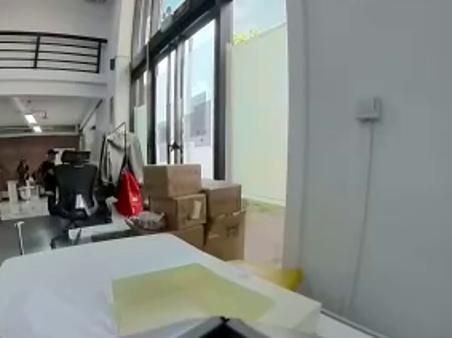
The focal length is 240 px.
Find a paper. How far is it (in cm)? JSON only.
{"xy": [181, 294], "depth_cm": 49.8}
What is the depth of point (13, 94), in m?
3.299
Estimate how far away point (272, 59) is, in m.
1.492
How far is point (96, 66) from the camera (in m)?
4.237
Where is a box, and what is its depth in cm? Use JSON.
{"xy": [163, 180], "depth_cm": 122.1}
